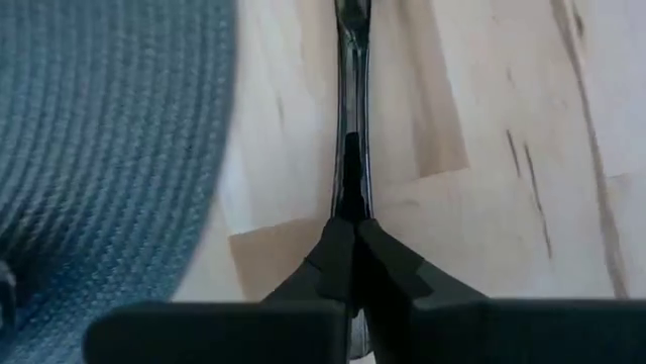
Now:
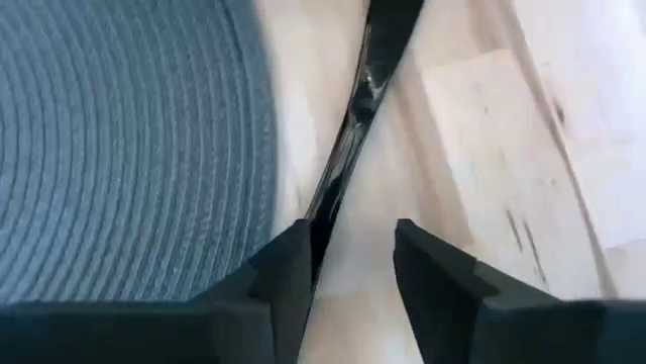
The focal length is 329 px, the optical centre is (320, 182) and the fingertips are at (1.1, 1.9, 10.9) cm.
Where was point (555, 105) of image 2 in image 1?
[574, 14]
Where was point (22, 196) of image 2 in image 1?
out of view
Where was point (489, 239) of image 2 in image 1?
[485, 162]
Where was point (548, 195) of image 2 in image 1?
[554, 114]
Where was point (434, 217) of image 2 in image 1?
[429, 138]
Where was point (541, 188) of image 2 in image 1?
[547, 107]
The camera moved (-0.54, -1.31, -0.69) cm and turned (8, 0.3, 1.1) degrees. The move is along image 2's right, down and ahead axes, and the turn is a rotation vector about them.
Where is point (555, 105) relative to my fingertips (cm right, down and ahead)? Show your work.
In image 1: (574, 14)
Lens distortion: small
With the camera's turn undone = (574, 14) rotated by (-8, -0.3, -1.1) degrees = (554, 64)
Disparity in y = 64 − 105 = -41 px
Pixels from centre = 64 − 182 = -118 px
Depth = (focal length × move down − pixels from centre × move ahead) / disparity = (329 × (-1.31) − (-118) × (-0.69)) / (-41) = (-430.99 − 81.42) / (-41) = -512.41 / (-41) = 12.5 cm
Right of the camera ≈ 9.1 cm
Down from the camera ≈ -3.0 cm
Offset = (right, down, depth) − fingertips = (9.1, -3.0, 12.5) − (1.1, 1.9, 10.9) = (8.0, -4.9, 1.6) cm
If I closed now, would that point be between the fingertips? no
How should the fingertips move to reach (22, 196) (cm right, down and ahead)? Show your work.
In image 1: out of view, so can't triangulate
Depth by eye ≈ 12.6 cm
Right of the camera ≈ -11.6 cm
Down from the camera ≈ 0.5 cm
Offset = (right, down, depth) − fingertips = (-11.6, 0.5, 12.6) − (1.1, 1.9, 10.9) = (-12.7, -1.4, 1.7) cm
If I closed now, would that point be between the fingertips? no
